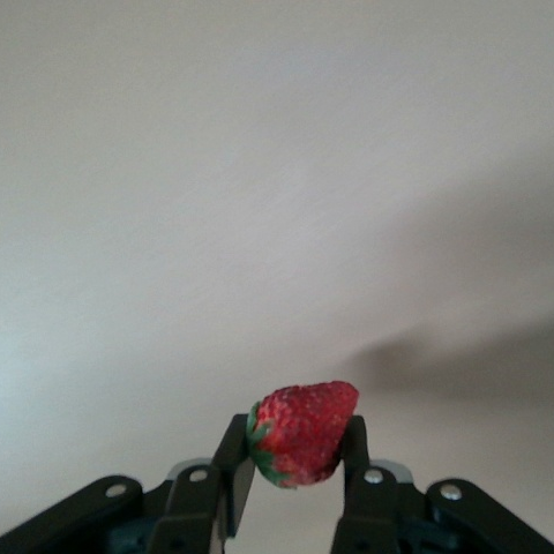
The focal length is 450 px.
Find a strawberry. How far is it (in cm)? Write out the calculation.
Position in the image: (297, 426)
Opposite edges: (299, 386), (310, 482)
Apparent size = sqrt((310 - 299)**2 + (482 - 386)**2) = 97 px
True size ~ 3.0 cm
Distance = focal length * true size / apparent size = 450 * 3.0 / 97 = 13.9 cm
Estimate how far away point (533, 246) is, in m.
0.188
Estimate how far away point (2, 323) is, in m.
0.279
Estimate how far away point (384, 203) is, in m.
0.201
